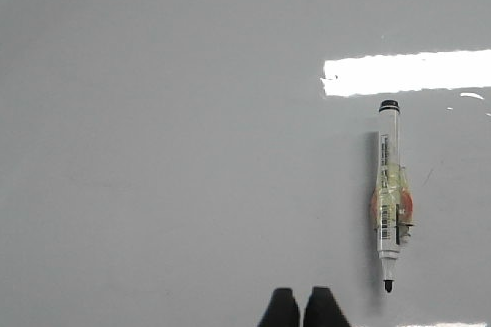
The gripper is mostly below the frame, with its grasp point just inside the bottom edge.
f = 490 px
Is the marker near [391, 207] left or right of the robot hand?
right
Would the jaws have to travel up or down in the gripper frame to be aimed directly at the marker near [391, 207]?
down
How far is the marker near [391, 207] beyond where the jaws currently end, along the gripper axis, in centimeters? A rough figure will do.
21 cm
